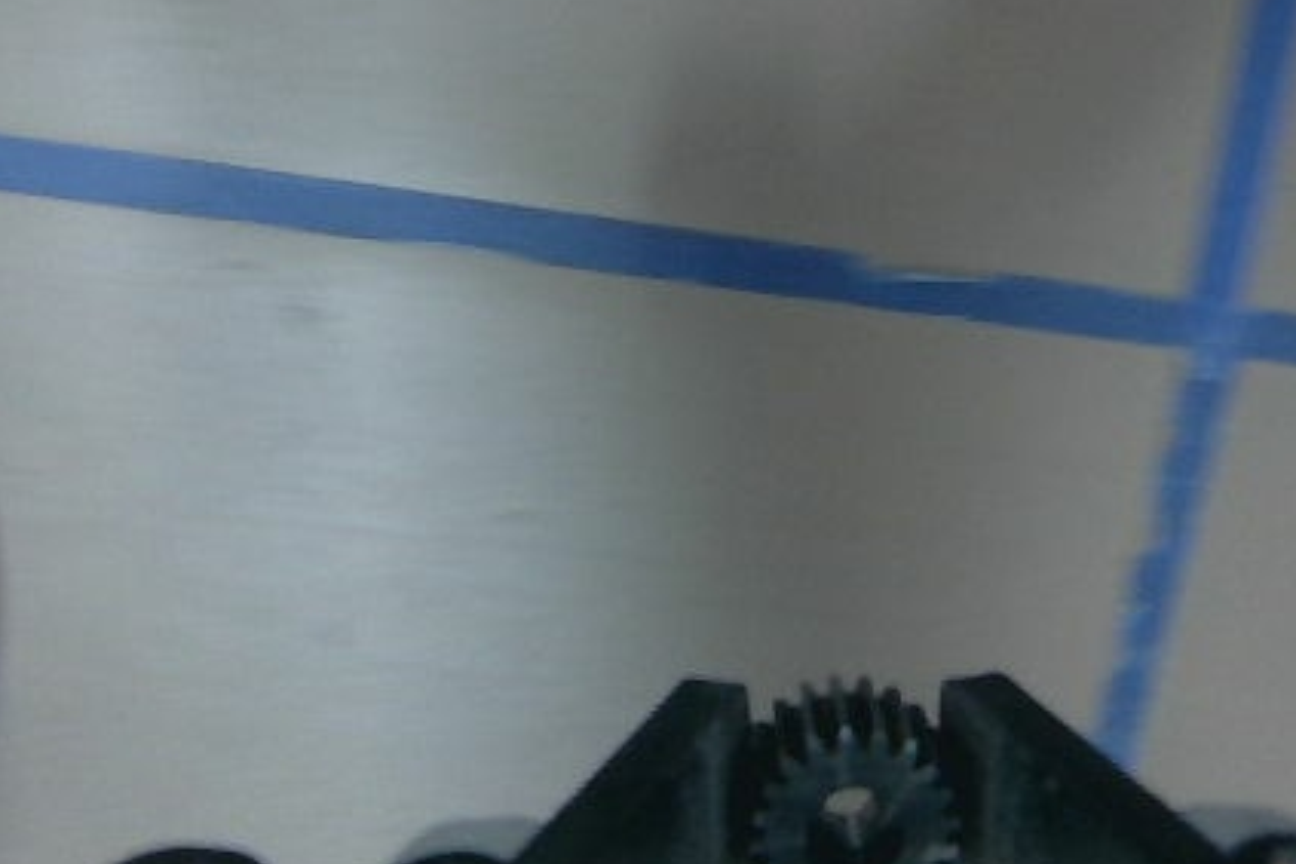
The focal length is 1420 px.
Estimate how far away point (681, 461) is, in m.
0.26
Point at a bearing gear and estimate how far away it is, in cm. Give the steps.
Position in the image: (853, 825)
Opposite edges: (763, 794), (952, 812)
Span in pixels = √((952 − 763)² + (812 − 794)²) = 190 px
True span ≈ 1.7 cm
Depth = focal length × true span ÷ span in pixels = 1420 × 1.7 ÷ 190 = 12.7 cm
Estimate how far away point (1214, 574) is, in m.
0.27
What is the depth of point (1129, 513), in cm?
26.5
